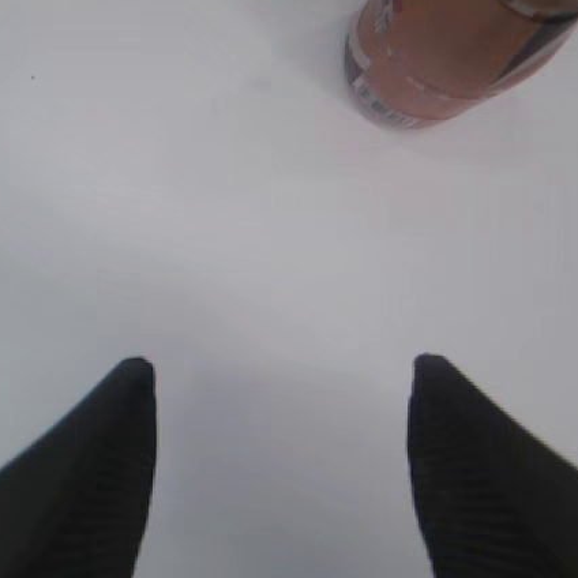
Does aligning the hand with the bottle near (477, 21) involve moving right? yes
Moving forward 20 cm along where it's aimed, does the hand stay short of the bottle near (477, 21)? no
